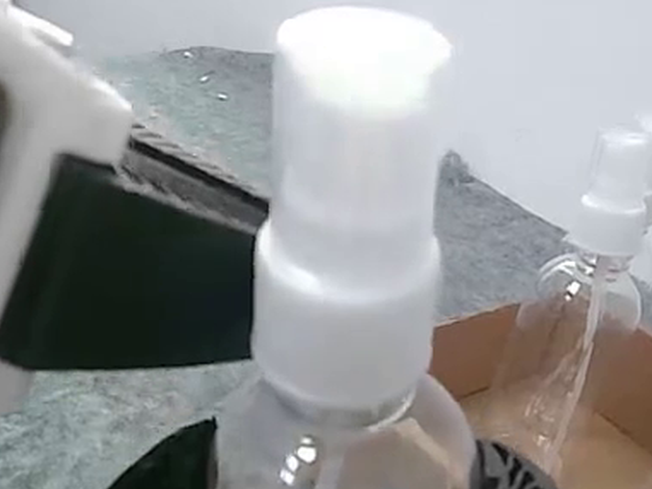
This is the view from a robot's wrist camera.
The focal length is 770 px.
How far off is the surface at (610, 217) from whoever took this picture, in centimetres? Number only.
31.0
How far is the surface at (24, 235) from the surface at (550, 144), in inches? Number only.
22.9
